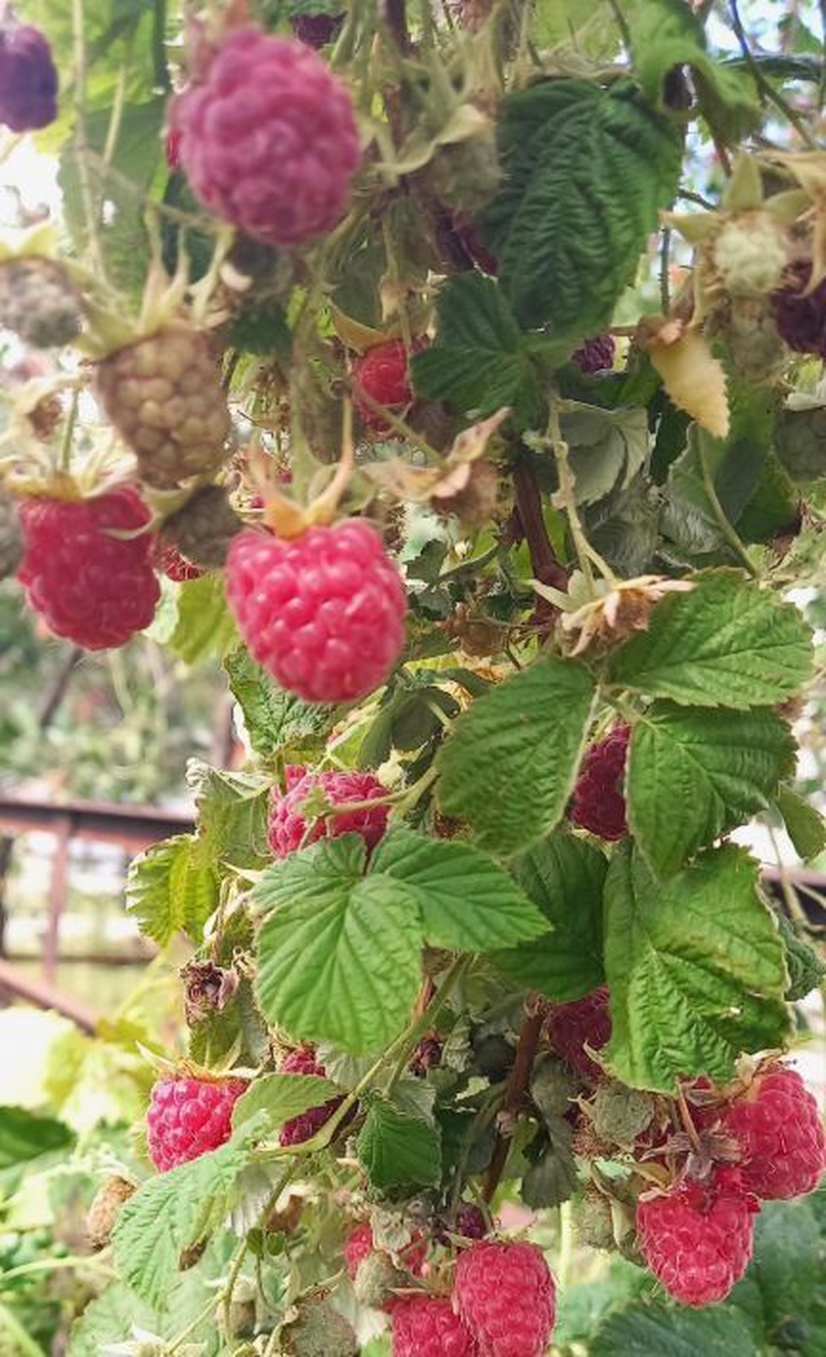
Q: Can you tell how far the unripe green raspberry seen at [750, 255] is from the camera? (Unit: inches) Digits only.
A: 10.1
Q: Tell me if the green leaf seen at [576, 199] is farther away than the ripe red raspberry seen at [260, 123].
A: yes
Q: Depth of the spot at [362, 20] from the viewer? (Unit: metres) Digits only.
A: 0.269
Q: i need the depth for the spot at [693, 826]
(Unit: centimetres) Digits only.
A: 28.2
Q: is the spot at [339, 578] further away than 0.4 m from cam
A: no
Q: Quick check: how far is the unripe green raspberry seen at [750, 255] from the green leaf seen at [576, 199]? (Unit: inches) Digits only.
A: 1.2
